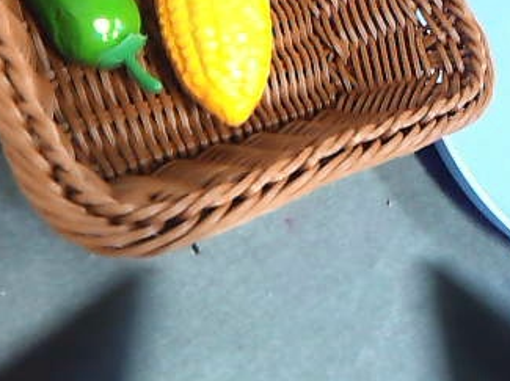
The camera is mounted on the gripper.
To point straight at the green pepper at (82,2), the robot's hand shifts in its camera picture up.
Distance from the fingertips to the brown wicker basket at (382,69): 20.8cm.
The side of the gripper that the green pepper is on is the left.
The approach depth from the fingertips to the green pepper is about 14.3cm.
